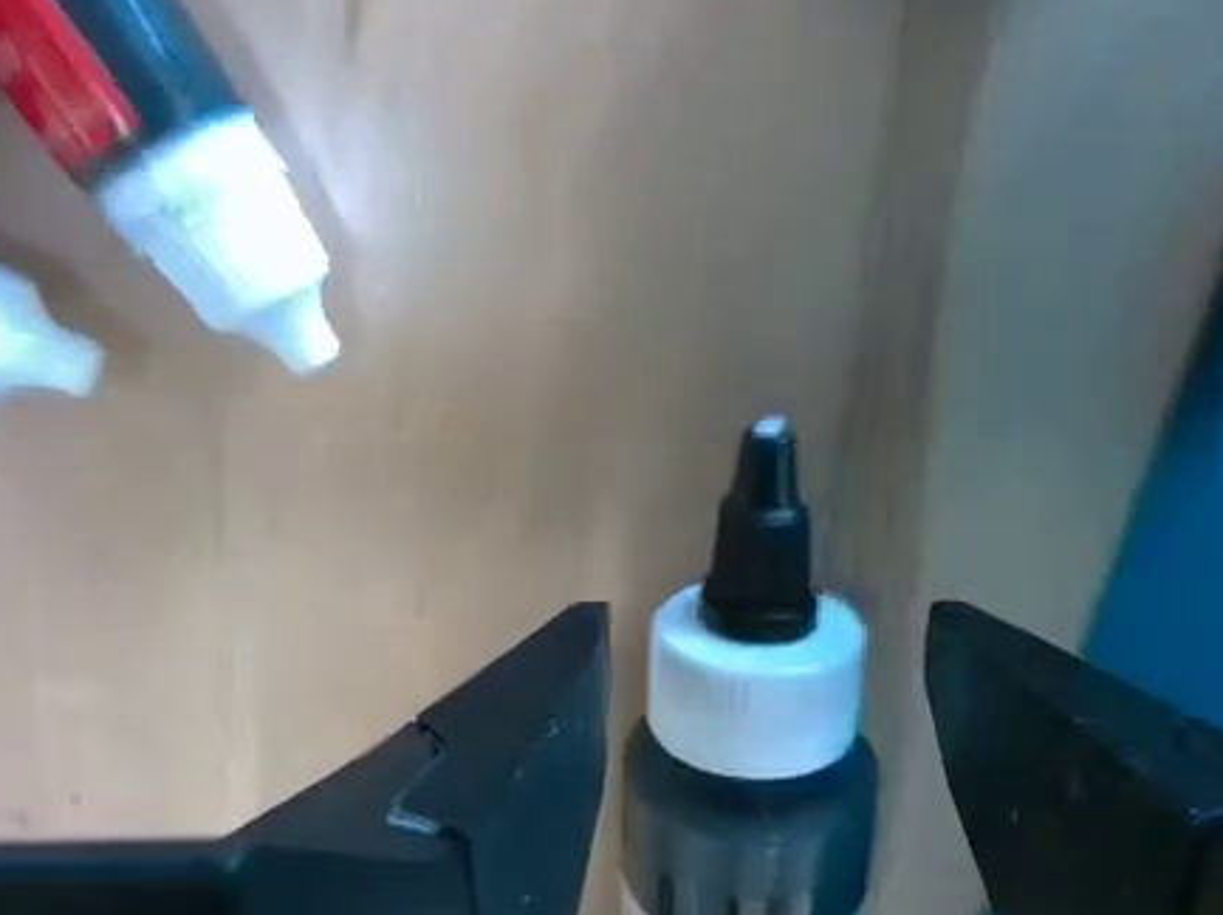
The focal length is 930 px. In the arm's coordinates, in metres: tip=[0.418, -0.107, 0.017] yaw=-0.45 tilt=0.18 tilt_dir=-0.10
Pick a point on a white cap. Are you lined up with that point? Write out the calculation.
White cap: pixel (752, 701)
Going straight down, the gripper lands at: (795, 653)
Error right in the image: about -0.008 m
Error up in the image: about 0.002 m
Image right, in the arm's axes = (cos(yaw), sin(yaw)) = (cos(-0.45), sin(-0.45)) = (0.900, -0.435)
Image up, in the arm's axes = (-sin(yaw), cos(yaw)) = (0.435, 0.900)
Move = error right * image right + error up * image up = -0.008 * (0.900, -0.435) + 0.002 * (0.435, 0.900) = (-0.006, 0.005) m
New position = tip + move = (0.418, -0.107) + (-0.006, 0.005) = (0.412, -0.102) m
Length of the move = sqrt((-0.006)^2 + 0.005^2) = 0.008 m
Lined up (within 0.02 m)? 0.008 < 0.02, so yes
